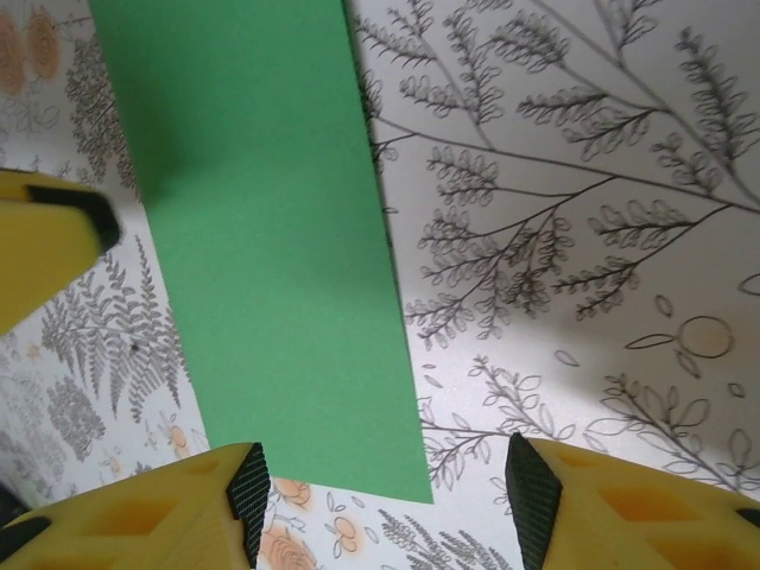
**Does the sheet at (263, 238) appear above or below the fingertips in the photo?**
above

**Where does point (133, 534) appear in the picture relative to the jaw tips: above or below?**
below

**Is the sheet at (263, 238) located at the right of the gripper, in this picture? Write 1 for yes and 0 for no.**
0

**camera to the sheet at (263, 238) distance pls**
approximately 15.1 cm

